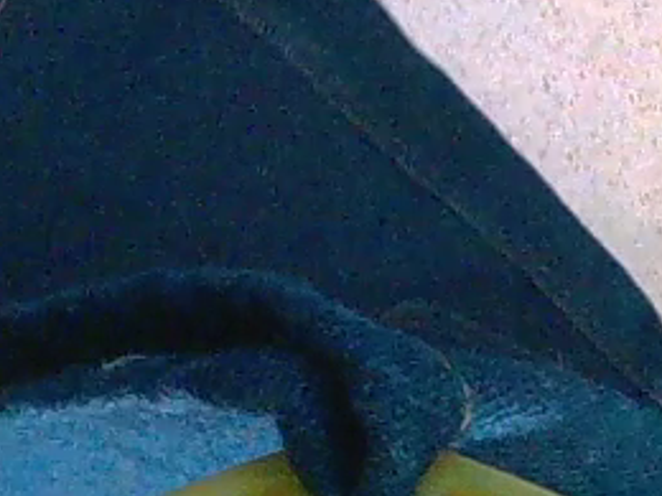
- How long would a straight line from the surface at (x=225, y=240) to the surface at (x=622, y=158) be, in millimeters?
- Approximately 244 millimeters.
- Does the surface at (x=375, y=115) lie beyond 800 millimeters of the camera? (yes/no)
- No.
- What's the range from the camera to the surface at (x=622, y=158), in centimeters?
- Maybe 50.3 centimeters.
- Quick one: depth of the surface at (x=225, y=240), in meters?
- 0.351 meters.
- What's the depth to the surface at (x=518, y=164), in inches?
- I'd estimate 17.1 inches.
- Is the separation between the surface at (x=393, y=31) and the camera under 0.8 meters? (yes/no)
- Yes.
